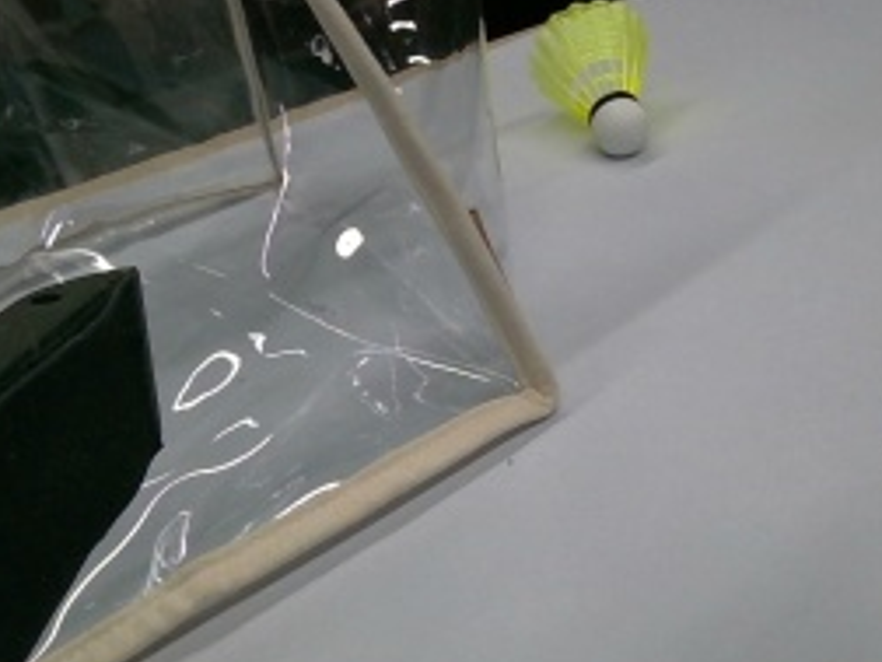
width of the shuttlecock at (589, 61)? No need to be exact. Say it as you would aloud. Six centimetres.
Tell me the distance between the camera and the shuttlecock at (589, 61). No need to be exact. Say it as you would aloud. Thirty-eight centimetres.
